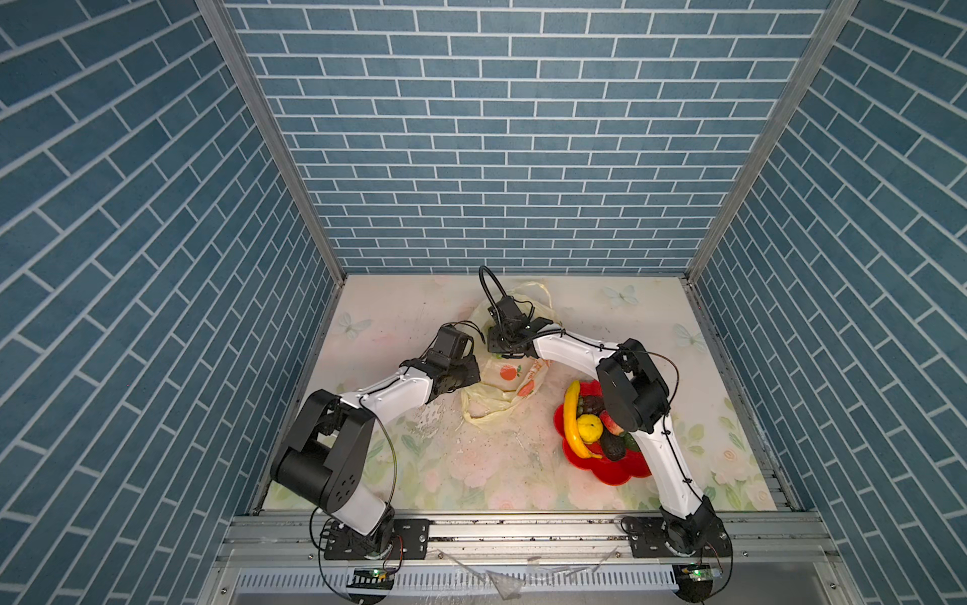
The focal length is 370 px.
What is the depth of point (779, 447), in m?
0.894
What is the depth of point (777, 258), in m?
0.891
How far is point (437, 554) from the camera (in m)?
0.733
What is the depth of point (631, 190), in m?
1.032
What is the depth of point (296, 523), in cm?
78.0
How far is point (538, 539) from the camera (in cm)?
76.5
